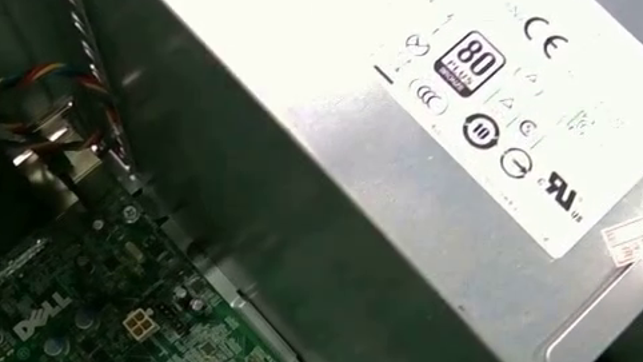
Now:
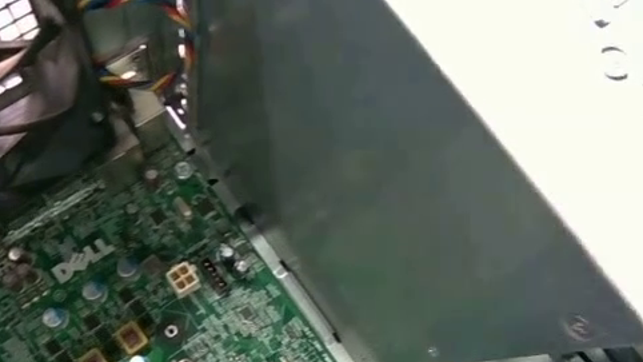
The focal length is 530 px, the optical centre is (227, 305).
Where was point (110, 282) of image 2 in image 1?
[70, 335]
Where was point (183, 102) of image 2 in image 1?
[120, 148]
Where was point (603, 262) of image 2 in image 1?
[484, 333]
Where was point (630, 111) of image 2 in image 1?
[500, 178]
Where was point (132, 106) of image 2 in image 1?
[68, 162]
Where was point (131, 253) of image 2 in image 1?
[88, 303]
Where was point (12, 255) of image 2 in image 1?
out of view
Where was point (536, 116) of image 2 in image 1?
[409, 195]
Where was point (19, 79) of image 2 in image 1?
out of view
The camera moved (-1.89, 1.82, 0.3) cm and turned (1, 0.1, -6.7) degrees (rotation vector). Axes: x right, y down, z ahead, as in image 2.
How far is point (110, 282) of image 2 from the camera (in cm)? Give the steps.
Same point in image 1: (70, 335)
Lens distortion: small
Corrected for the turn = (70, 335) rotated by (-1, -0.1, 6.7) degrees = (66, 326)
Disparity in x = 66 - 110 = -44 px
Pixels from centre = 66 - 227 = -161 px
Depth = (focal length · move right - pixels from centre · move ahead) / disparity = (530 · (-1.89) - (-161) · 0.3) / (-44) = (-1001.7 - (-48.3)) / (-44) = -953.4 / (-44) = 21.7 cm
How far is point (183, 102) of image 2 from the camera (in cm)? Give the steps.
Same point in image 1: (120, 148)
Lens distortion: small
Corrected for the turn = (120, 148) rotated by (-1, -0.1, 6.7) degrees = (138, 147)
Disparity in x = 138 - 183 = -45 px
Pixels from centre = 138 - 227 = -89 px
Depth = (focal length · move right - pixels from centre · move ahead) / disparity = (530 · (-1.89) - (-89) · 0.3) / (-45) = (-1001.7 - (-26.7)) / (-45) = -975 / (-45) = 21.7 cm
